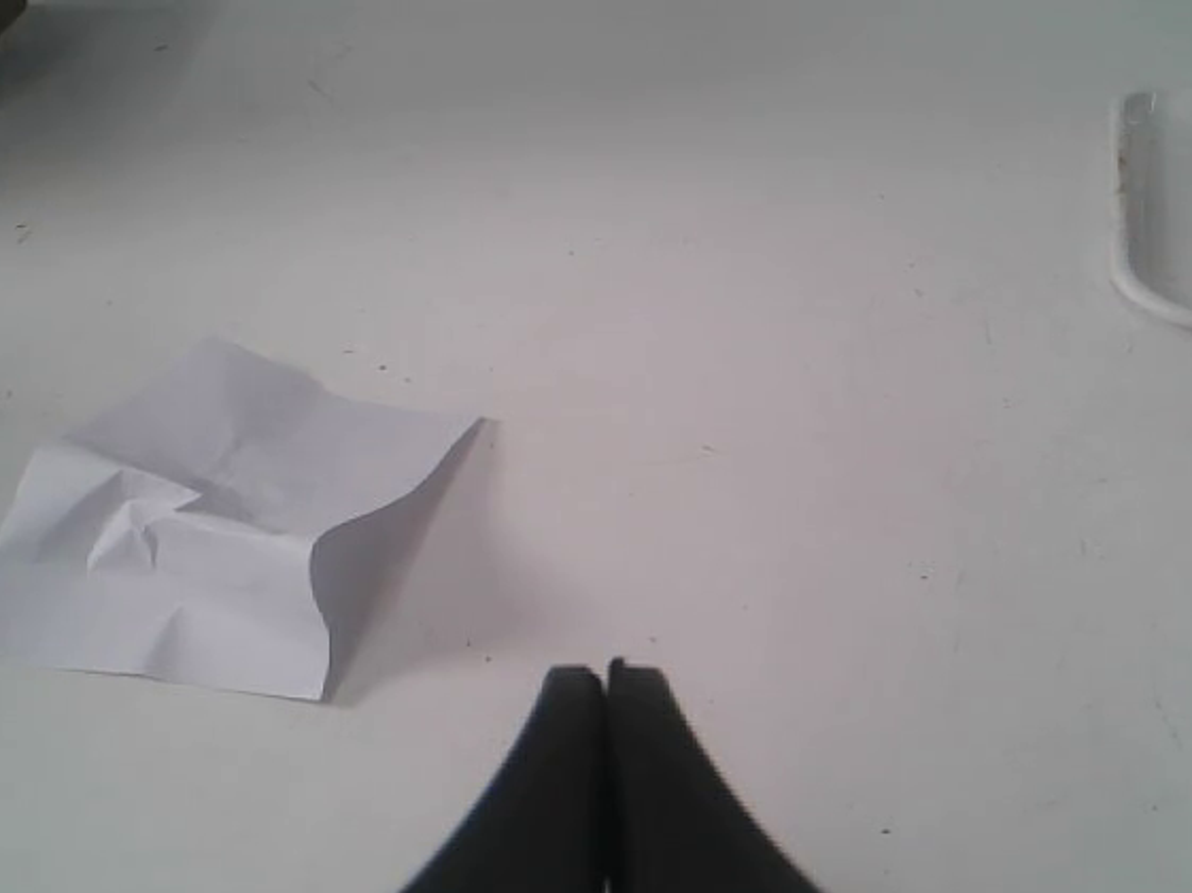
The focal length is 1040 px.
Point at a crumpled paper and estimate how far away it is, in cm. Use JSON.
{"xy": [215, 521], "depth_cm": 28.2}
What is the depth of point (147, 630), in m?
0.286
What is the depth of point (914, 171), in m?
0.472
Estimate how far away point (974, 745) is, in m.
0.261
